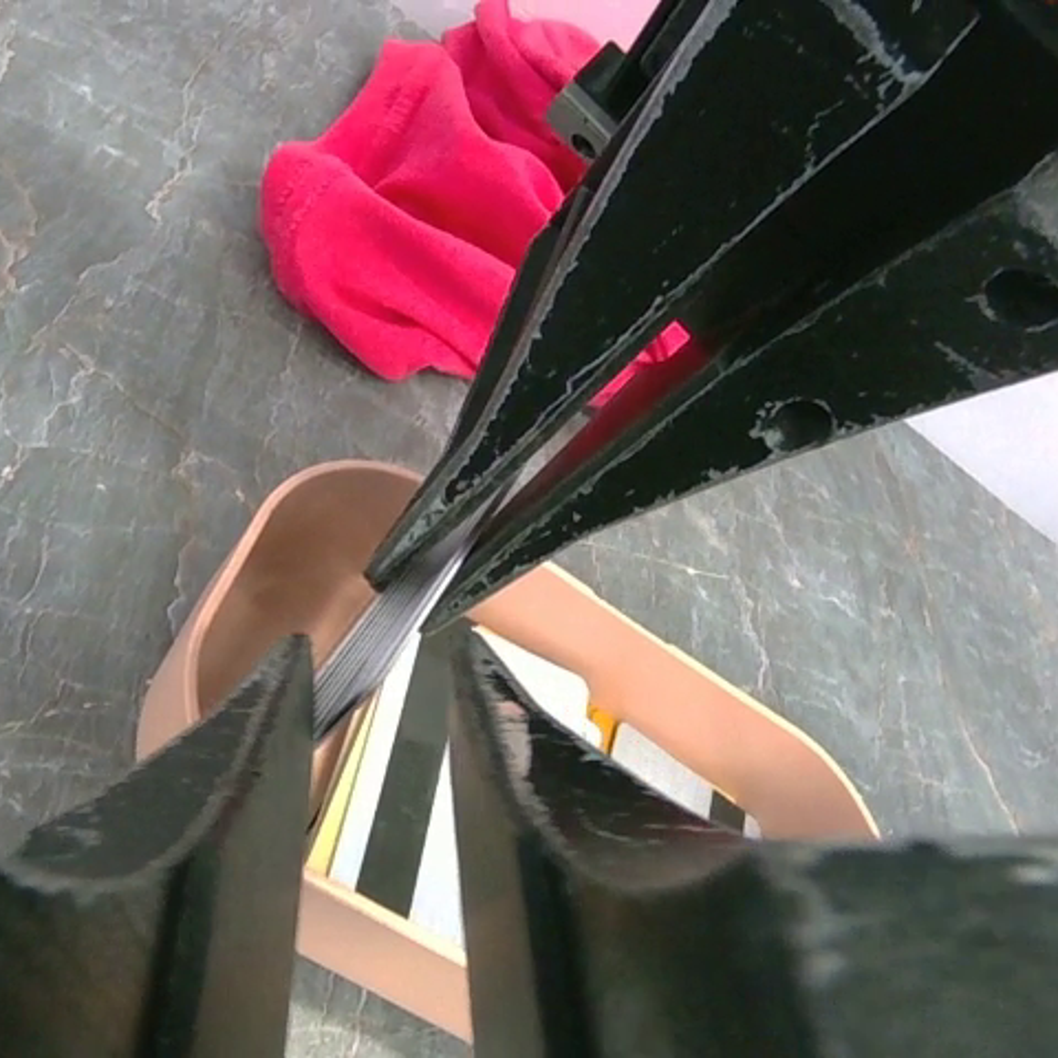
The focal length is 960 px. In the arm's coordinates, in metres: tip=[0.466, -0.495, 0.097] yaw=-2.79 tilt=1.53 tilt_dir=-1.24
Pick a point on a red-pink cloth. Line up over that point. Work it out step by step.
Red-pink cloth: pixel (411, 199)
Where the gripper would land: (211, 816)
Offset right in the image ≈ 0.036 m
Offset up in the image ≈ 0.209 m
Image right, in the arm's axes = (cos(yaw), sin(yaw)) = (cos(-2.79), sin(-2.79)) = (-0.939, -0.344)
Image up, in the arm's axes = (-sin(yaw), cos(yaw)) = (0.344, -0.939)
Move = offset right · image right + offset up · image up = 0.036 · (-0.939, -0.344) + 0.209 · (0.344, -0.939) = (0.038, -0.209) m
New position = tip + move = (0.466, -0.495) + (0.038, -0.209) = (0.504, -0.704) m
Distance to move = √(0.038² + (-0.209)²) = 0.212 m
Lined up before moving (within 0.02 m)? 0.212 ≥ 0.02, so no
